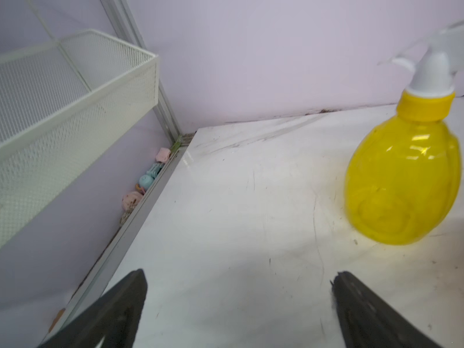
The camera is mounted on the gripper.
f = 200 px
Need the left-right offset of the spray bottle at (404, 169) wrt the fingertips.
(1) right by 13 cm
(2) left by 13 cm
1
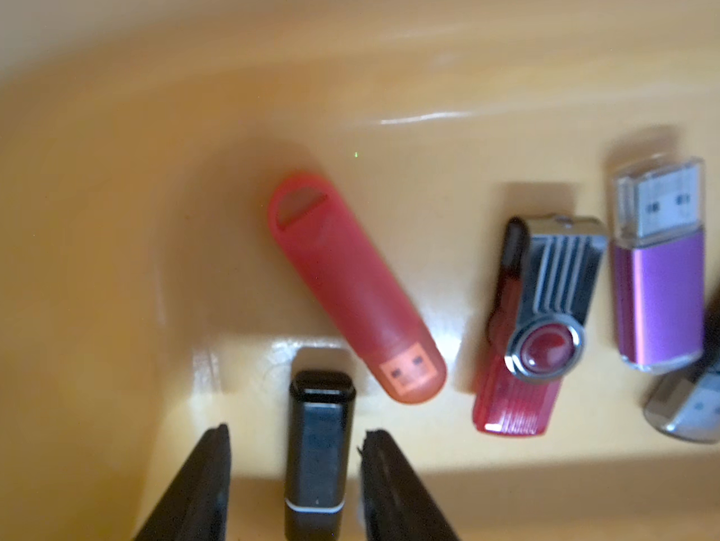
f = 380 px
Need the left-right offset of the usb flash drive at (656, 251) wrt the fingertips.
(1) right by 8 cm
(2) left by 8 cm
1
